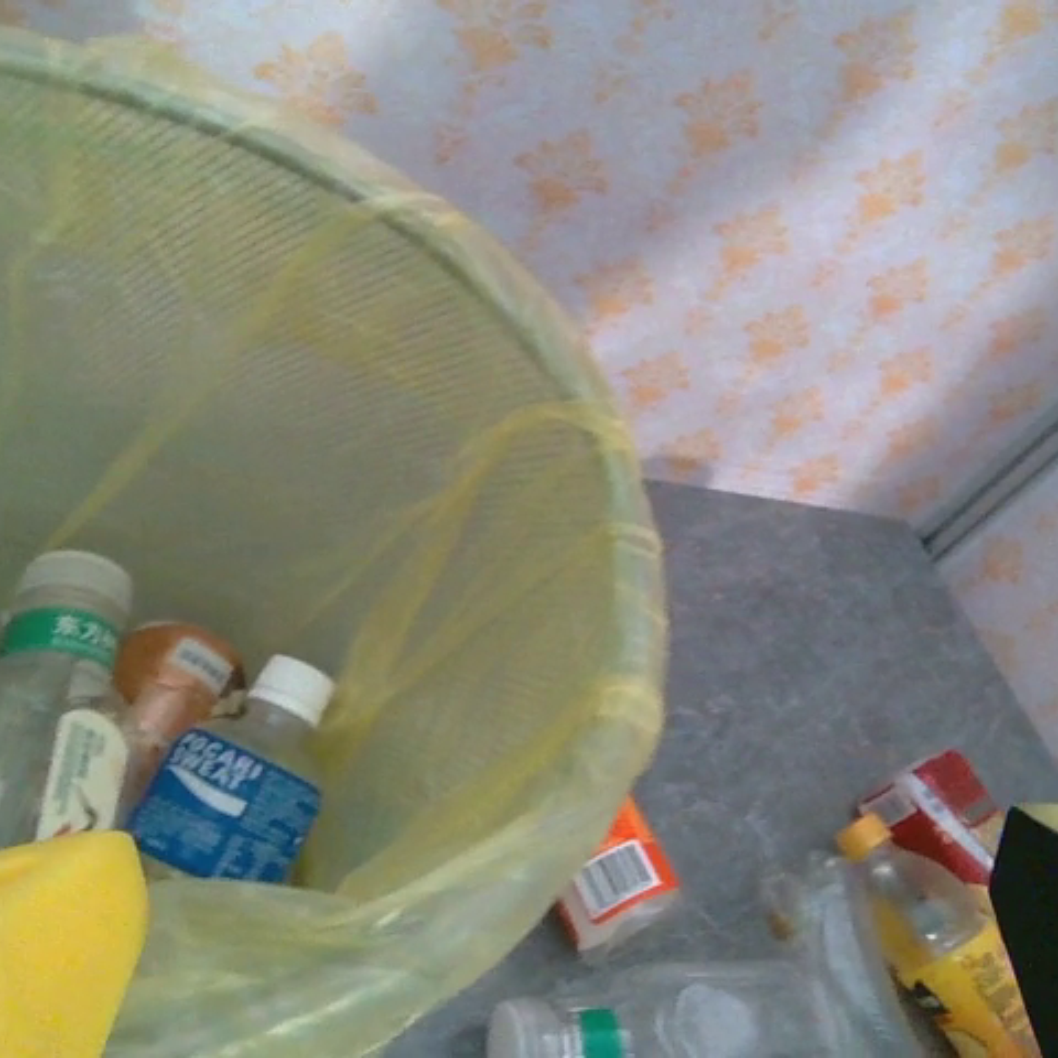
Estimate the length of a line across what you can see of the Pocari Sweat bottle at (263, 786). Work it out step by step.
Physical span ≈ 6.0 cm
Endpoints: (174, 742), (316, 813)
Span in pixels = √((316 − 174)² + (813 − 742)²) = 159 px
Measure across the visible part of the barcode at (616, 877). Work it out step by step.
Physical span ≈ 3.6 cm
Endpoints: (583, 896), (648, 859)
Span in pixels = √((648 − 583)² + (896 − 859)²) = 75 px
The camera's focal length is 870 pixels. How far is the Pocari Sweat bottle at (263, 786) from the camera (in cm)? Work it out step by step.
Distance from the camera = focal length × physical span / span in pixels = 870 × 6.0 / 159 = 32.8 cm
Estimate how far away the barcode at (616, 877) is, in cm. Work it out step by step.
Distance from the camera = focal length × physical span / span in pixels = 870 × 3.6 / 75 = 41.8 cm
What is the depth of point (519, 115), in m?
0.47
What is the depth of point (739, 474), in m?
0.77
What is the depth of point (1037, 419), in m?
0.80
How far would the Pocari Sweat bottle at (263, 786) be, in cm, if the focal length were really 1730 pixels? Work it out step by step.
Distance from the camera = focal length × physical span / span in pixels = 1730 × 6.0 / 159 = 65.3 cm
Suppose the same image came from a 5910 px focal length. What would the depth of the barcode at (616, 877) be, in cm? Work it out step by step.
Distance from the camera = focal length × physical span / span in pixels = 5910 × 3.6 / 75 = 283.7 cm
